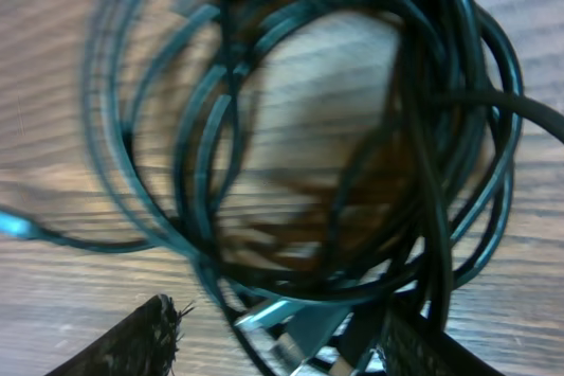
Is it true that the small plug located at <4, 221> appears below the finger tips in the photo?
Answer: No
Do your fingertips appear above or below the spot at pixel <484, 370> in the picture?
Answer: Above
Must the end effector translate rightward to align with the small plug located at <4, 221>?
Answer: No
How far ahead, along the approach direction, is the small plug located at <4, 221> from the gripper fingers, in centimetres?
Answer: 7.6 cm
